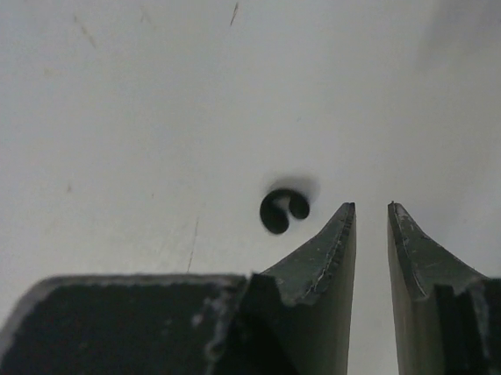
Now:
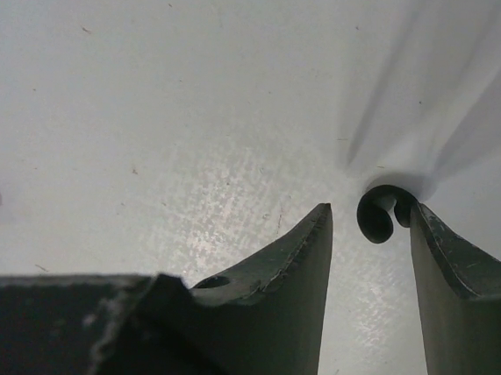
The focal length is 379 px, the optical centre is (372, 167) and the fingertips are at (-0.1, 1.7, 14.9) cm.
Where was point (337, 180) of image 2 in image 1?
[243, 188]
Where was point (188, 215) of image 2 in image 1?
[116, 228]
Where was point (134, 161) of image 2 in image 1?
[70, 181]
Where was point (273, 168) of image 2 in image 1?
[189, 181]
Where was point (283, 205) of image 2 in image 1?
[199, 213]
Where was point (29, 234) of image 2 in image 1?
out of view
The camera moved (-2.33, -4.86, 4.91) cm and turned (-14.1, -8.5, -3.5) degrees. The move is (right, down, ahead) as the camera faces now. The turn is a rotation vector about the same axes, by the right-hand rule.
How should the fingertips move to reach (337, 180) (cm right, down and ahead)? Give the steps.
Match in image 1: (243, 188)
Lens distortion: small
Without the rotation = (243, 188) rotated by (14.1, 8.5, 3.5) degrees = (303, 89)
Disparity in y = 89 − 180 = -91 px
Pixels from centre = 89 − 167 = -78 px
Depth = (focal length × move down − pixels from centre × move ahead) ÷ disparity = (379 × (-4.86) − (-78) × 4.91) ÷ (-91) = (-1841.94 − (-382.98)) ÷ (-91) = -1458.96 ÷ (-91) = 16.0 cm
Right of the camera = (x − centre x) × depth ÷ focal length = (337 − 372) × 16.0 ÷ 379 = -1.5 cm
Down from the camera = (y − centre y) × depth ÷ focal length = (180 − 167) × 16.0 ÷ 379 = 0.5 cm
From the fingertips = (right, down, depth) − fingertips = (-1.5, 0.5, 16.0) − (-0.1, 1.7, 14.9) = (-1.4, -1.2, 1.1) cm
Would closing now pinch that exact spot? no
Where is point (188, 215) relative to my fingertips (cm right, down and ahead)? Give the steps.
Match in image 1: (116, 228)
Lens distortion: small
Without the rotation = (116, 228) rotated by (14.1, 8.5, 3.5) degrees = (192, 120)
Disparity in y = 120 − 215 = -95 px
Pixels from centre = 120 − 167 = -47 px
Depth = (focal length × move down − pixels from centre × move ahead) ÷ disparity = (379 × (-4.86) − (-47) × 4.91) ÷ (-95) = (-1841.94 − (-230.77)) ÷ (-95) = -1611.17 ÷ (-95) = 17.0 cm
Right of the camera = (x − centre x) × depth ÷ focal length = (188 − 372) × 17.0 ÷ 379 = -8.3 cm
Down from the camera = (y − centre y) × depth ÷ focal length = (215 − 167) × 17.0 ÷ 379 = 2.2 cm
From the fingertips = (right, down, depth) − fingertips = (-8.3, 2.2, 17.0) − (-0.1, 1.7, 14.9) = (-8.2, 0.5, 2.1) cm
Would closing now pinch that exact spot? no
